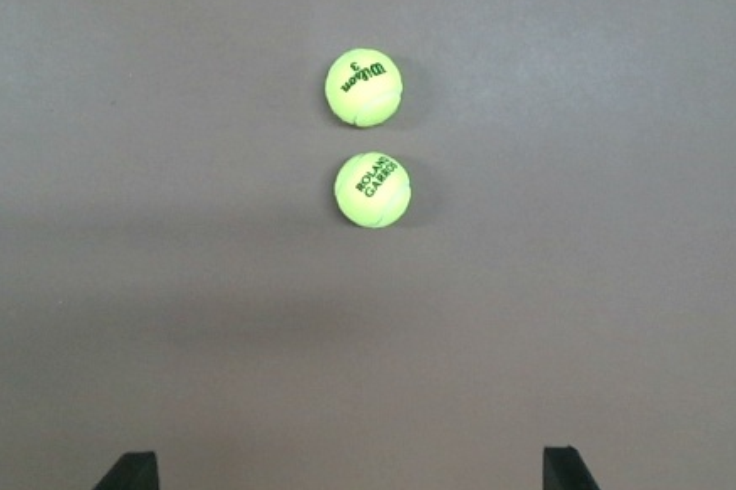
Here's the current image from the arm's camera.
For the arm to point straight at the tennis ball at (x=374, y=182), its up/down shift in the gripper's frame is 4.7 cm up.
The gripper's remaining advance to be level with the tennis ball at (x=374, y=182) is 41.5 cm.
